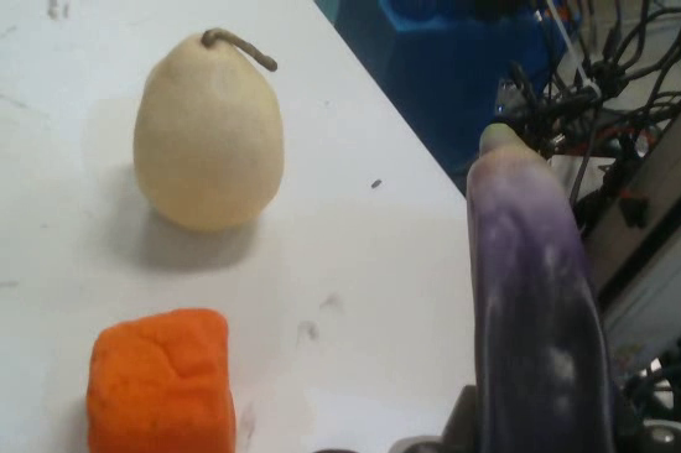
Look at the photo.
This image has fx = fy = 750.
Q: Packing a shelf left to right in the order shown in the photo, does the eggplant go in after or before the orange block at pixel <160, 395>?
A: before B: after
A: B
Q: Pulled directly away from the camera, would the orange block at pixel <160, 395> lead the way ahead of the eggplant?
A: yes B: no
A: A
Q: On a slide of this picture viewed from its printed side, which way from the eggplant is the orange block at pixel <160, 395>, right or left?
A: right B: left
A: B
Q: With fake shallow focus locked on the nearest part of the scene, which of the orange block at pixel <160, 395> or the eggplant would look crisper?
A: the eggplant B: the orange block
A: A
